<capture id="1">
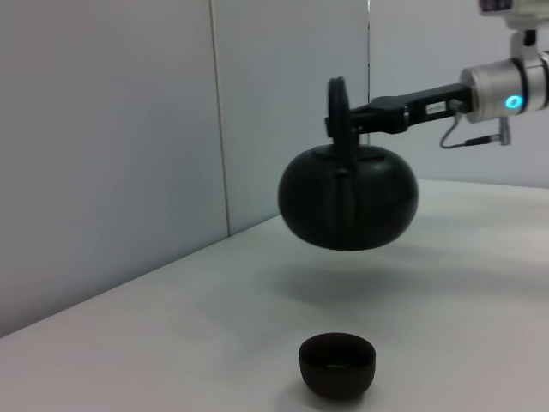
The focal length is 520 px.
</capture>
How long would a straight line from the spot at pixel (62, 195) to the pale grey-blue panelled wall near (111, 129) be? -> Looks like 84 millimetres.
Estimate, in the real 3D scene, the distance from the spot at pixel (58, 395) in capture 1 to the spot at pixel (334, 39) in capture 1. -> I'd say 661 millimetres.
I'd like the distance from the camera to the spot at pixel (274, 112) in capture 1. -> Close to 739 millimetres.
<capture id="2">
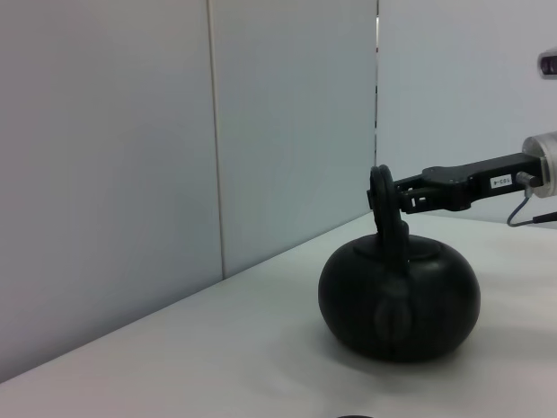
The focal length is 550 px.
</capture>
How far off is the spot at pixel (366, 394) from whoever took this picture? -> That's 403 millimetres.
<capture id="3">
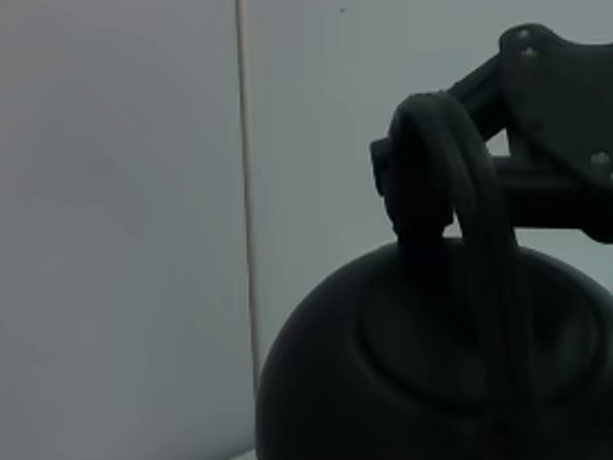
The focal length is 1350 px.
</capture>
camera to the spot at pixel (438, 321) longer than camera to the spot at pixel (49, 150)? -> No
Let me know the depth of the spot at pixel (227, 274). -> 643 millimetres.
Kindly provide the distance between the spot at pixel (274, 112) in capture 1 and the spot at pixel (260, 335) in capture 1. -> They're about 386 millimetres apart.
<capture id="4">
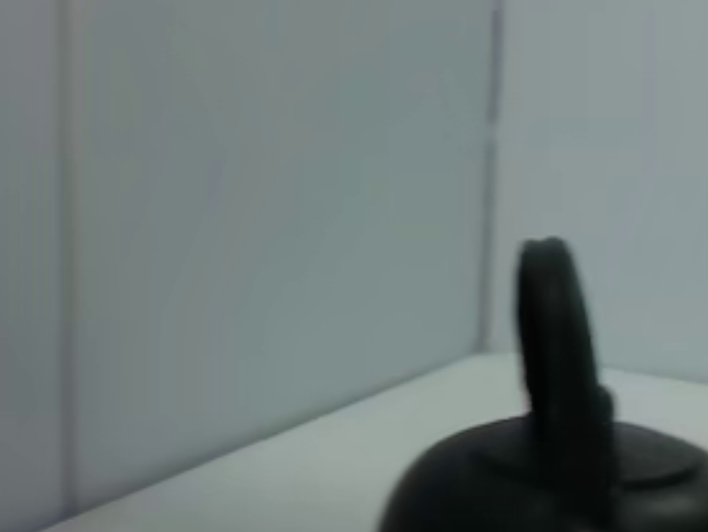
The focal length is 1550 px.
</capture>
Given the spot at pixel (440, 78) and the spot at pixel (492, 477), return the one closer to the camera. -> The spot at pixel (492, 477).
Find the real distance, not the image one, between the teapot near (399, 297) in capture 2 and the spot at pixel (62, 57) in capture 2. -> Approximately 334 millimetres.
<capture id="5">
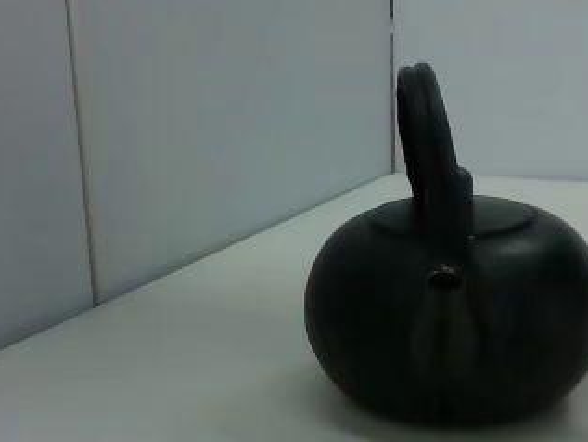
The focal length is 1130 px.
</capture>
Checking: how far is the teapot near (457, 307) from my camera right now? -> Somewhere near 426 millimetres.
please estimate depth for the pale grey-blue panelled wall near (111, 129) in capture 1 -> I'd estimate 538 millimetres.
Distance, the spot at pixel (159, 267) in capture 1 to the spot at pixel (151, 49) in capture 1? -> 245 millimetres
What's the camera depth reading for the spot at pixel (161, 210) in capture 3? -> 607 millimetres.
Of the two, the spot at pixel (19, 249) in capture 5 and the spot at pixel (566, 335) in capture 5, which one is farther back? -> Farther: the spot at pixel (19, 249) in capture 5
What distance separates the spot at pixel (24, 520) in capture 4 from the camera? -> That's 658 millimetres.
